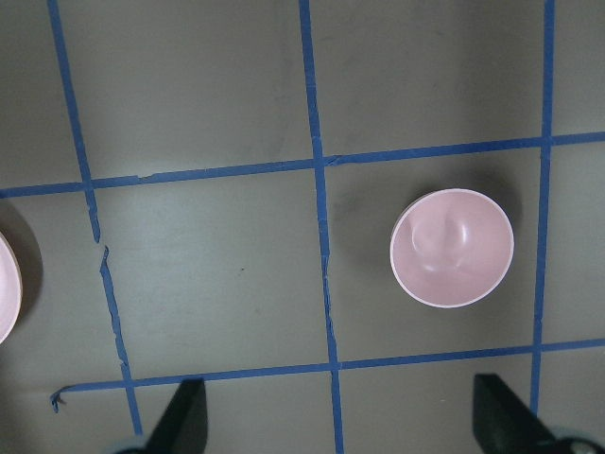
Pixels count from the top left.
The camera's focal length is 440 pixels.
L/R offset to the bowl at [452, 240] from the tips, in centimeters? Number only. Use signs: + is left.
-14.6
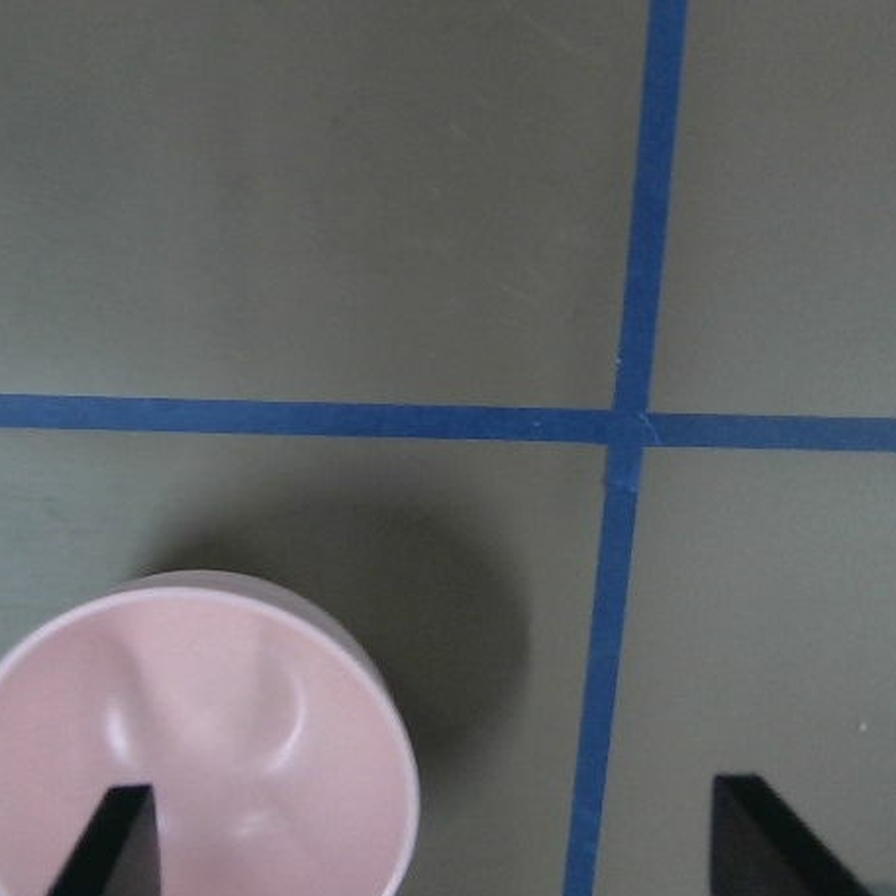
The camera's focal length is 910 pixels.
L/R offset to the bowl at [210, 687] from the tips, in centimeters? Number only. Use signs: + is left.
5.9
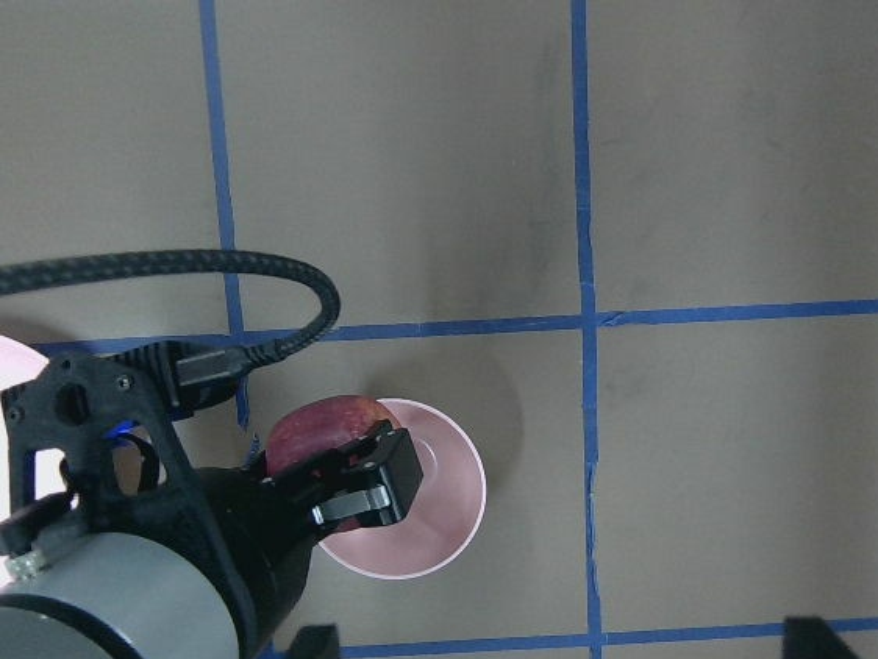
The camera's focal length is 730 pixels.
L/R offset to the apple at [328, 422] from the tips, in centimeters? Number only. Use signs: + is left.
9.2
